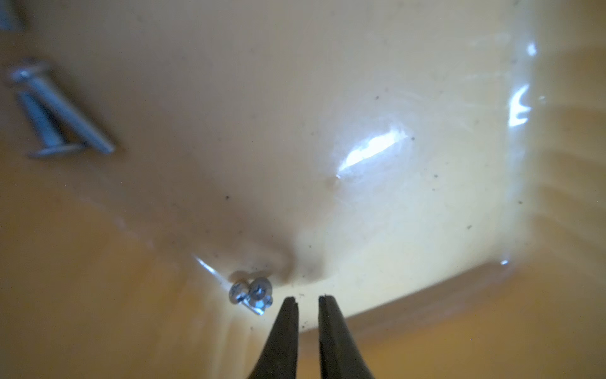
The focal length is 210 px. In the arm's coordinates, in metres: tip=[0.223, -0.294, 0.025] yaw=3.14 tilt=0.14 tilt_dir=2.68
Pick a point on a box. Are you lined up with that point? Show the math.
Box: pixel (393, 82)
Going straight down, the gripper lands at: (302, 286)
Offset right in the image ≈ 0.028 m
Offset up in the image ≈ 0.084 m
Image right, in the arm's axes = (cos(yaw), sin(yaw)) = (cos(3.14), sin(3.14)) = (-1.000, 0.002)
Image up, in the arm's axes = (-sin(yaw), cos(yaw)) = (-0.002, -1.000)
Move = offset right * image right + offset up * image up = 0.028 * (-1.000, 0.002) + 0.084 * (-0.002, -1.000) = (-0.028, -0.084) m
New position = tip + move = (0.223, -0.294) + (-0.028, -0.084) = (0.195, -0.378) m
Length of the move = sqrt((-0.028)^2 + (-0.084)^2) = 0.089 m
Lined up (within 0.02 m)? 0.089 >= 0.02, so no
